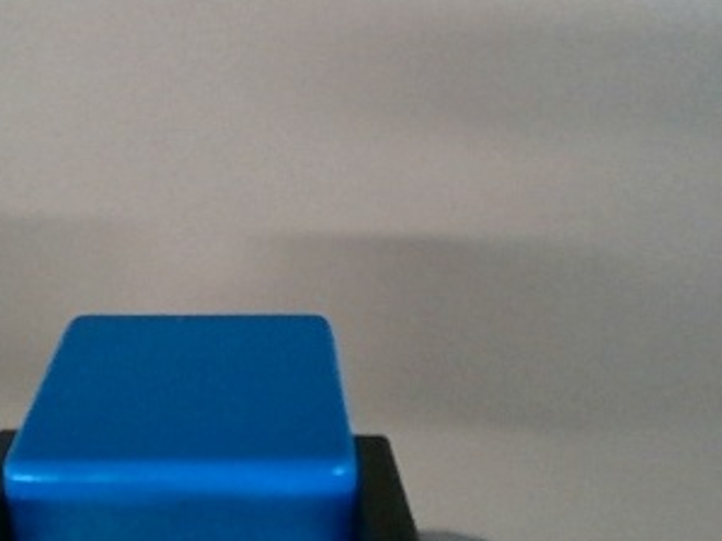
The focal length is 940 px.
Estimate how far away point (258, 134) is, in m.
0.27
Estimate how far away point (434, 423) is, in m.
0.29
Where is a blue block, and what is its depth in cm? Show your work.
Pixel: (182, 462)
Edges: (13, 519), (352, 519)
Span in the image = 352 - 13 = 339 px
True span ≈ 4.8 cm
Depth = focal length × true span / span in the image = 940 × 4.8 / 339 = 13.3 cm
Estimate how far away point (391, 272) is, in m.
0.28
